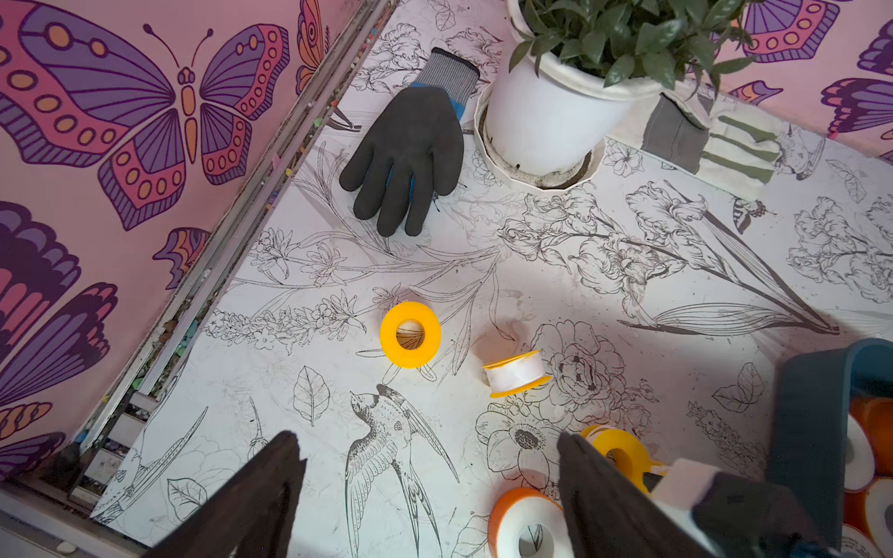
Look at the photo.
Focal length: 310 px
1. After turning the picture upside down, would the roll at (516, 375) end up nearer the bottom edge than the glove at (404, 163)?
no
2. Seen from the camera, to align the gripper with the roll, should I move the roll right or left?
left
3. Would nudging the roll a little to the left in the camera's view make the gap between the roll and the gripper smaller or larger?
smaller
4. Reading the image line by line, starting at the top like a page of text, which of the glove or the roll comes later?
the roll
